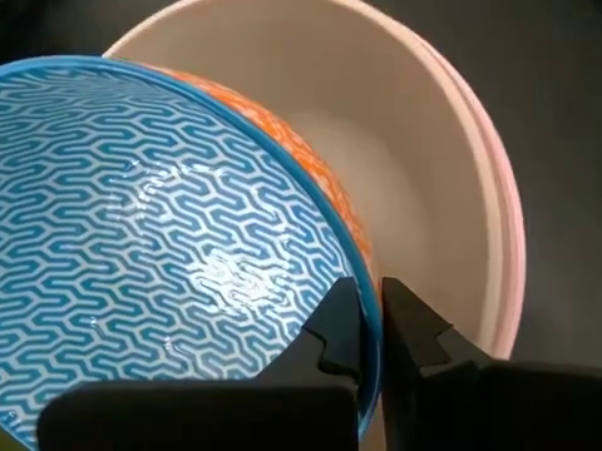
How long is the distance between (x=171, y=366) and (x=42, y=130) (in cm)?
8.7

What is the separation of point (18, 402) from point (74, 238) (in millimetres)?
55

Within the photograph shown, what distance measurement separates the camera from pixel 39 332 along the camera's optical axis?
13.8 cm

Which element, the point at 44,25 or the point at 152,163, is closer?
the point at 152,163

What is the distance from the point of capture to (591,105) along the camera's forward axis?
21.2 centimetres

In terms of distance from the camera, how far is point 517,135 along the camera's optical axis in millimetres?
221

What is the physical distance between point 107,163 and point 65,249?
0.115 feet

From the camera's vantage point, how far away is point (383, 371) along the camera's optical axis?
0.278 feet

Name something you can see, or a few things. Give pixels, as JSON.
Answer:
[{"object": "pink bowl", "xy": [511, 226]}]

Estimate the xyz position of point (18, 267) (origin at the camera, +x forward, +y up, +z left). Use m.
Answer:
(0.137, -0.014, 0.094)

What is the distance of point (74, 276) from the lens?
141 mm

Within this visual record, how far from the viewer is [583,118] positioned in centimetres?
21.3

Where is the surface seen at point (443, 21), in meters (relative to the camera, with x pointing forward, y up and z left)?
(0.241, 0.122, -0.086)

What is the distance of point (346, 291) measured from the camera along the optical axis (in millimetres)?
94

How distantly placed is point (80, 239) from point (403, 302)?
0.111 meters

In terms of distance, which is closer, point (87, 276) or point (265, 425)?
point (265, 425)

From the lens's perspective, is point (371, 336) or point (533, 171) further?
point (533, 171)

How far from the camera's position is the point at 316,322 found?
0.257ft
